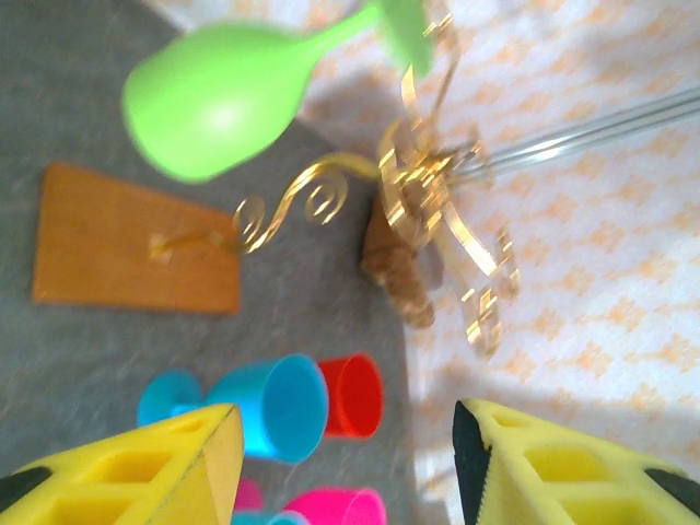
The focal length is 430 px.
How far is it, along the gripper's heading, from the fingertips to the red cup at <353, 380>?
Approx. 0.293 meters

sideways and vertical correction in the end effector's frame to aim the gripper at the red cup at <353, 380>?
Right: 0.004 meters and down: 0.242 meters

